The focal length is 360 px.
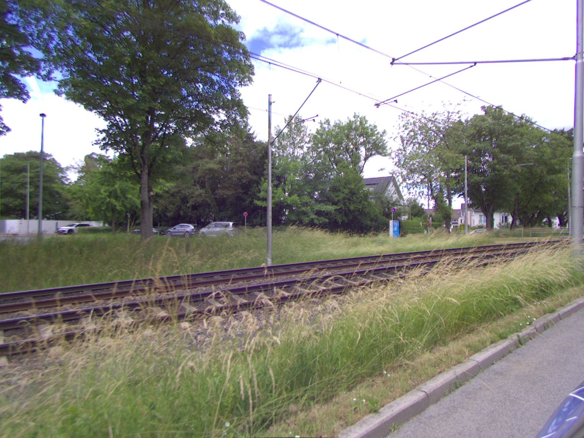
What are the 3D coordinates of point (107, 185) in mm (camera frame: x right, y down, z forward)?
(-15815, -2747, 31040)

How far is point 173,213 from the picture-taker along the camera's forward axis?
46.0 m

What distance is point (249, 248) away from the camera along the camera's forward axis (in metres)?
19.1

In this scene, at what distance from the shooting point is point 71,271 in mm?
13578

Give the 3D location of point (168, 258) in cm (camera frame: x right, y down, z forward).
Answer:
(-562, 171, 1641)

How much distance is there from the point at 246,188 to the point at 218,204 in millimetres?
7299

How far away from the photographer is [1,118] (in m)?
15.8

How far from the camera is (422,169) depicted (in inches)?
1140

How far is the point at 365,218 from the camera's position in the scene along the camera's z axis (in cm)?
4298

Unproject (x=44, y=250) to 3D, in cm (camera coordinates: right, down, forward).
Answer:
(-967, 117, 1413)

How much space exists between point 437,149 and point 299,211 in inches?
640

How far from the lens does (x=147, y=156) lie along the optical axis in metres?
17.0

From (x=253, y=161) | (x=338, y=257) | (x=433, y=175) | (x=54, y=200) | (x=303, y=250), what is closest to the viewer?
(x=338, y=257)

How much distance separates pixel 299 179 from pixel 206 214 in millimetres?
13844

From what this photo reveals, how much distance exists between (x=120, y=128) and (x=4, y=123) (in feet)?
14.8

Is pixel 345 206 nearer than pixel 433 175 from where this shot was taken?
No

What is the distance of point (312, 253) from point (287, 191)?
27.6 m

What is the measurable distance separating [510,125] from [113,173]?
36.6 metres

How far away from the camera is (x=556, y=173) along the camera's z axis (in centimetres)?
4056

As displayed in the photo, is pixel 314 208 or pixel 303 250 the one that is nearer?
pixel 303 250

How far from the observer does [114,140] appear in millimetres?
17539

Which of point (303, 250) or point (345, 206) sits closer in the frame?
point (303, 250)

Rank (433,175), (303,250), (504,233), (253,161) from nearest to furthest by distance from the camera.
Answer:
(303,250) < (433,175) < (504,233) < (253,161)
